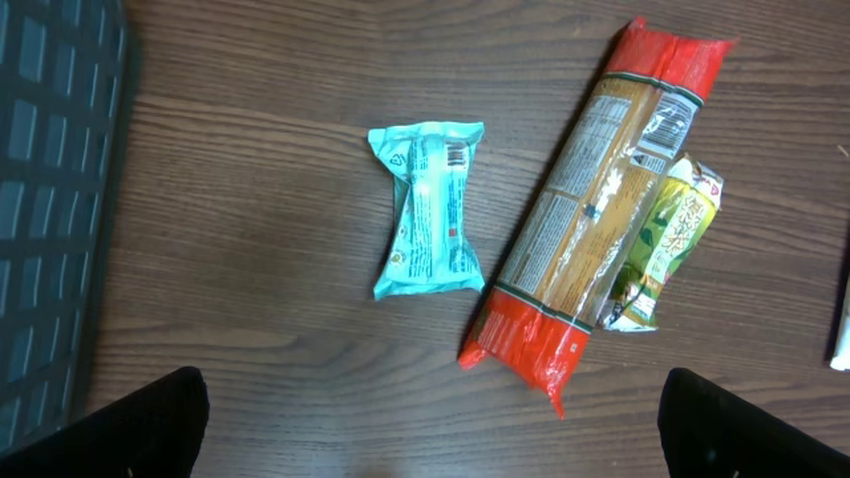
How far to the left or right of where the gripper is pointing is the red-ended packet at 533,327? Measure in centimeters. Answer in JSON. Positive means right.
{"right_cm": 7.4}
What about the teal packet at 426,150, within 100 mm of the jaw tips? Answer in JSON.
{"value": false}
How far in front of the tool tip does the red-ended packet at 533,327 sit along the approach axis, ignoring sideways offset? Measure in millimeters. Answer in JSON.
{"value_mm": 170}
